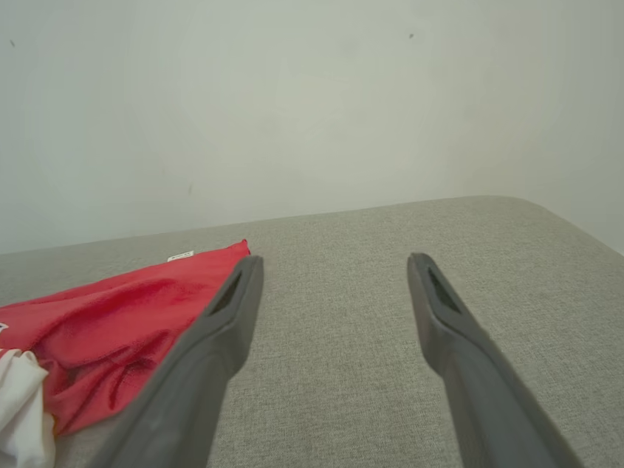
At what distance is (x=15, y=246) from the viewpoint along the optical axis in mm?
654

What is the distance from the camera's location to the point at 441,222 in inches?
15.80

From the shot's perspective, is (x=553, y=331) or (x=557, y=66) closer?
(x=553, y=331)

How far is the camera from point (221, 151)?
604 mm

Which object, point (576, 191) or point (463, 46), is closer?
point (463, 46)

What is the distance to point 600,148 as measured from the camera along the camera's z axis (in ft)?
2.017

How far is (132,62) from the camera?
550 millimetres

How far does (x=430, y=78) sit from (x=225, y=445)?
569 millimetres

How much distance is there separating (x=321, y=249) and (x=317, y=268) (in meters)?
0.039

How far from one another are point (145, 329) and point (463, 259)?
0.265 m

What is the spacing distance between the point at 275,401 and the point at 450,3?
0.586 m

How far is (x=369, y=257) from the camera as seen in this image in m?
0.340

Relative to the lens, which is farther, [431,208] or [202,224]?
[202,224]

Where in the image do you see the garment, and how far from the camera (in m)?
(120, 309), 0.248 m

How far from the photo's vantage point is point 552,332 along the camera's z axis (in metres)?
0.234

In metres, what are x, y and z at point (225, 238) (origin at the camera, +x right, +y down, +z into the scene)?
(-0.097, 0.006, 0.421)

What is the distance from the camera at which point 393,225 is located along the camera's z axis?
40.5cm

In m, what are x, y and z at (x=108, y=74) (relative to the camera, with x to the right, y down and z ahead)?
(-0.291, -0.229, 0.556)
